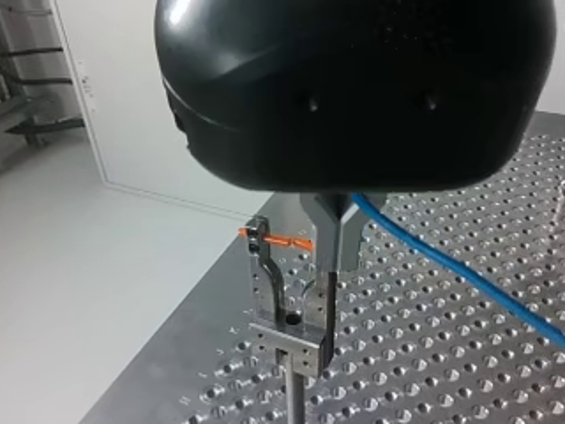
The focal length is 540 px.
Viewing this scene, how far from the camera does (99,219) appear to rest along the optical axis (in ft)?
5.467

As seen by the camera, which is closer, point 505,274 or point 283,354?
point 283,354

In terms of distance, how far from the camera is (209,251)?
4.989 ft

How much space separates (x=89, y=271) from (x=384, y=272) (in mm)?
1237

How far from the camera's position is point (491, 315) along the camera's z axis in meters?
0.370

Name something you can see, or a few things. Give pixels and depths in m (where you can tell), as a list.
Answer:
- clip post [288, 322]: 0.208 m
- blue cable [488, 292]

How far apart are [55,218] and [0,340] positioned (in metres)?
0.477

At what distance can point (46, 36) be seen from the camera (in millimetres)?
1815

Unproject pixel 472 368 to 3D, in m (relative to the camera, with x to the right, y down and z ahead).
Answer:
(0.121, 0.099, 0.337)

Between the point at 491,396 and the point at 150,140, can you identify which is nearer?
the point at 491,396

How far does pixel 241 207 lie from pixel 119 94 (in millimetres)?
469

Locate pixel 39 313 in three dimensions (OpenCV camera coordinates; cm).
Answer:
(-61.3, 25.7, 136.7)

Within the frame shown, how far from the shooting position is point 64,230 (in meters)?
1.632

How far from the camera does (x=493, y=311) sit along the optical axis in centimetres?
37.2

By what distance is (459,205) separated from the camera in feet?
1.569

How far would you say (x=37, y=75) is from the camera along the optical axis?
6.265ft

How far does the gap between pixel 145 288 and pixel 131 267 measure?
0.333 feet
